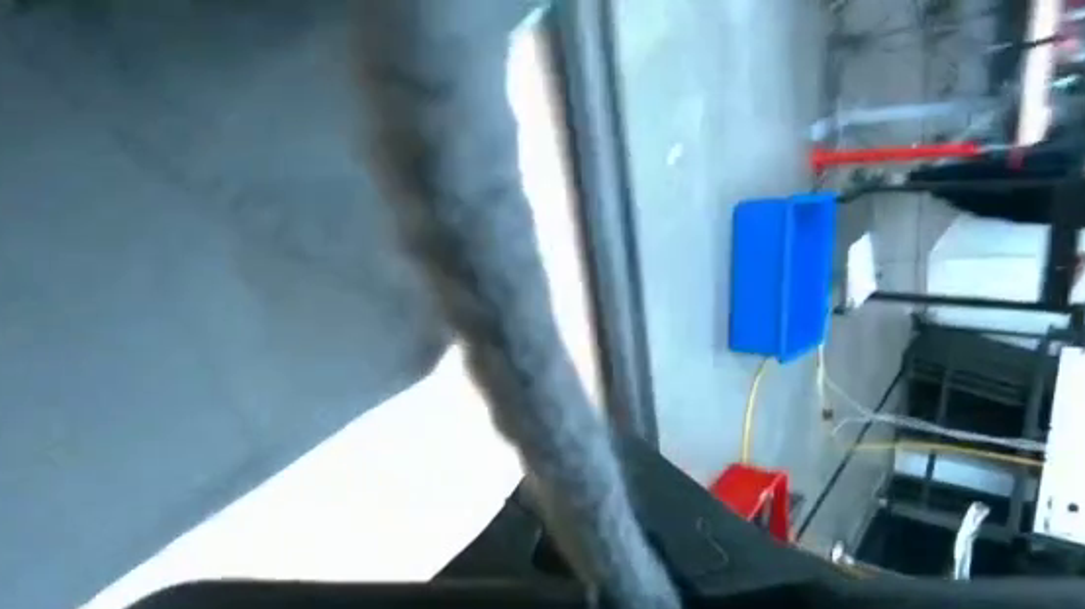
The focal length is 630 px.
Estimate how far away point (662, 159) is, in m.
1.84
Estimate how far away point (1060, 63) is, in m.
2.46
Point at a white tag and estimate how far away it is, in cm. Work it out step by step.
Location: (862, 275)
Edge pixels: (860, 305), (864, 233)
Apparent size = √((864 - 860)² + (305 - 233)²) = 72 px
Real size ≈ 34.8 cm
Depth = focal length · real size / apparent size = 630 · 34.8 / 72 = 304.5 cm
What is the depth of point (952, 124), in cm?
261.0
